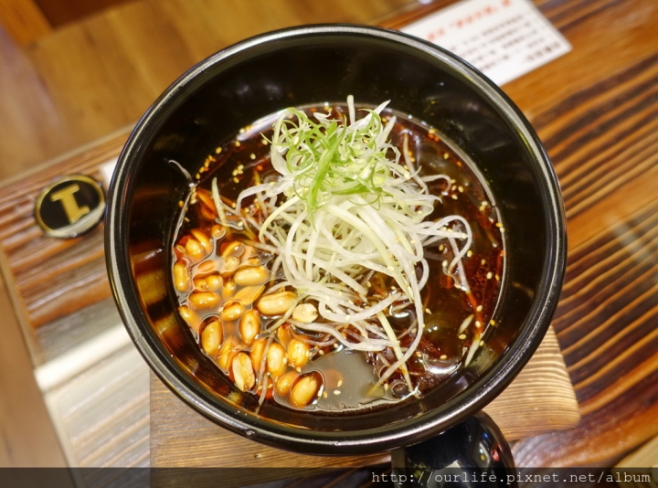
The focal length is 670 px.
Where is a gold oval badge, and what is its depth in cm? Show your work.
Location: (69, 206)
Edges: (37, 223), (101, 190)
Apparent span = √((101 − 37)² + (223 − 190)²) = 72 px
True span ≈ 3.6 cm
Depth = focal length × true span ÷ apparent span = 670 × 3.6 ÷ 72 = 33.5 cm
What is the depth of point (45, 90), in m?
0.450
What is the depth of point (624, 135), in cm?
36.4
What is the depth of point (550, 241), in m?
0.251
